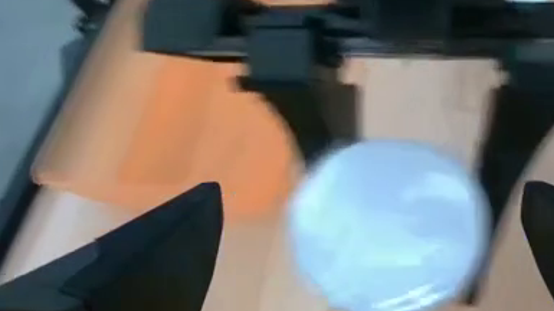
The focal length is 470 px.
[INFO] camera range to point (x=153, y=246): 8 centimeters
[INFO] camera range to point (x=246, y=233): 35 centimeters
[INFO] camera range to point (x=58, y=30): 223 centimeters
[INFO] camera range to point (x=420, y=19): 12 centimeters
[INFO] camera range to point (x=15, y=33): 238 centimeters
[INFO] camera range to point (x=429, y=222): 10 centimeters
